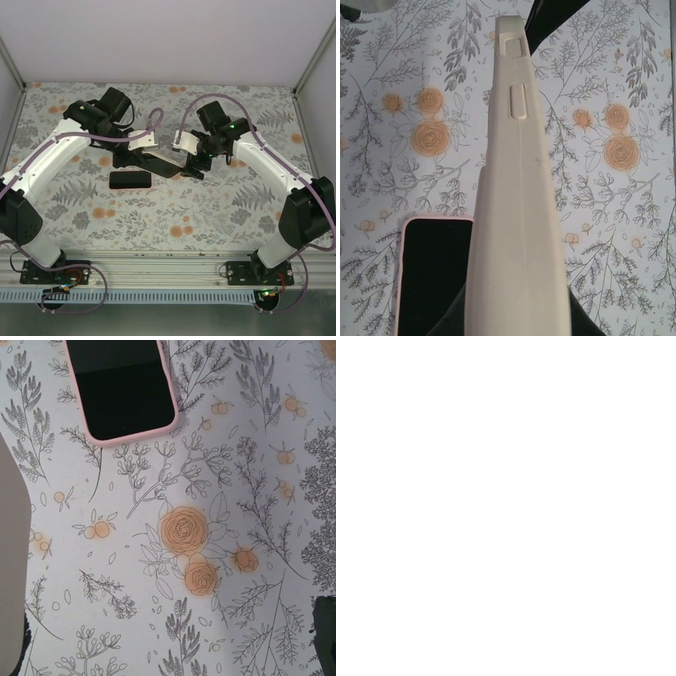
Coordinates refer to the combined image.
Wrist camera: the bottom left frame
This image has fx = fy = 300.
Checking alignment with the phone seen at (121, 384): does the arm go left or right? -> Left
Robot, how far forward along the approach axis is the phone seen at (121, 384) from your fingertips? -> About 18.1 cm
